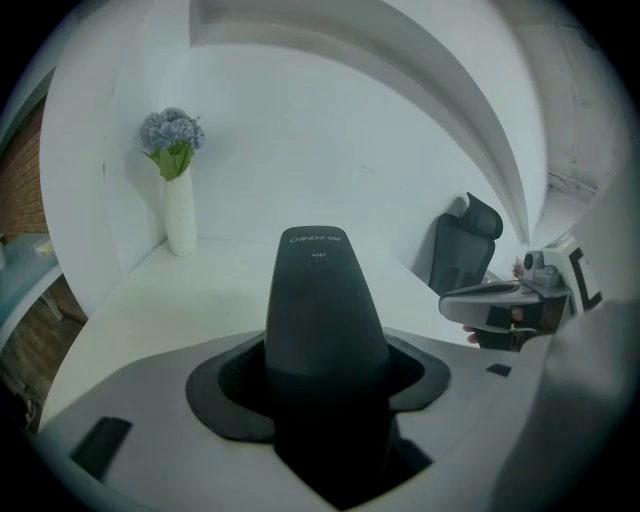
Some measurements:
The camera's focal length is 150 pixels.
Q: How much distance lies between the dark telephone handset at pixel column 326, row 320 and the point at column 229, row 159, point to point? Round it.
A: around 42 cm
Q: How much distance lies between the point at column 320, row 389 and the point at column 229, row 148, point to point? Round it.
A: around 46 cm
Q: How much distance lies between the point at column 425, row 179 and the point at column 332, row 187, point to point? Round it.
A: around 38 cm
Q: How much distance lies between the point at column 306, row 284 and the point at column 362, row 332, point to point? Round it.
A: around 4 cm
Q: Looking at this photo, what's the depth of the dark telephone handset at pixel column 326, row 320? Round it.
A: around 8 cm
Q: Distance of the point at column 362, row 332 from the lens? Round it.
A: around 7 cm
